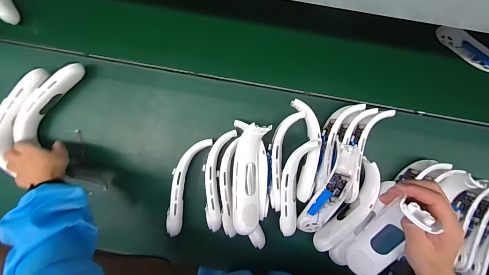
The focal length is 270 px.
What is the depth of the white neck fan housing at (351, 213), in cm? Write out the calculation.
Edges: (376, 164), (320, 252)
Real size: about 19.8 cm
Size in the image = sqrt((376 - 320)^2 + (252 - 164)^2) = 104 px
Distance = focal length * real size / size in the image = 270 * 19.8 / 104 = 51.4 cm
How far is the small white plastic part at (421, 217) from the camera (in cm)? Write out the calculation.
Edges: (400, 201), (441, 233)
Real size: about 5.2 cm
Size in the image = sqrt((441 - 400)^2 + (233 - 201)^2) = 52 px
Distance = focal length * real size / size in the image = 270 * 5.2 / 52 = 27.0 cm
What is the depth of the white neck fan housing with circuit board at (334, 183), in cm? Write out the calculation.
Edges: (356, 145), (308, 233)
Real size: about 18.7 cm
Size in the image = sqrt((356 - 308)^2 + (233 - 145)^2) = 100 px
Distance = focal length * real size / size in the image = 270 * 18.7 / 100 = 50.5 cm
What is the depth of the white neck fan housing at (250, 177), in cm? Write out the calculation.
Edges: (253, 123), (242, 235)
Real size: about 20.7 cm
Size in the image = sqrt((253 - 242)^2 + (235 - 123)^2) = 113 px
Distance = focal length * real size / size in the image = 270 * 20.7 / 113 = 49.5 cm
